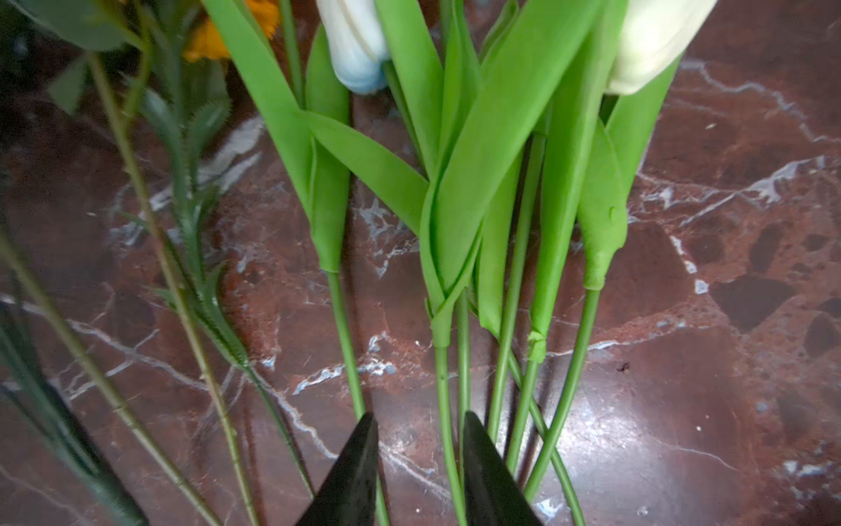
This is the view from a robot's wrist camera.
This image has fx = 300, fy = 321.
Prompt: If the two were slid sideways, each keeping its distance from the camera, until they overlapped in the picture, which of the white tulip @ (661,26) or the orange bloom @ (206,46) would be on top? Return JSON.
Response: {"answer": "the white tulip"}

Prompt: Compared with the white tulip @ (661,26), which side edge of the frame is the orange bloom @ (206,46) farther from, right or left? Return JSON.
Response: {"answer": "right"}

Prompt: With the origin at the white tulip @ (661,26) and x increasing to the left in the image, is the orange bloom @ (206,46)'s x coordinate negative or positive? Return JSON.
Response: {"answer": "positive"}

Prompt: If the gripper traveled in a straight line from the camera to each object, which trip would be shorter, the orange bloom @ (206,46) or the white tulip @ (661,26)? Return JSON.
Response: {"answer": "the white tulip"}

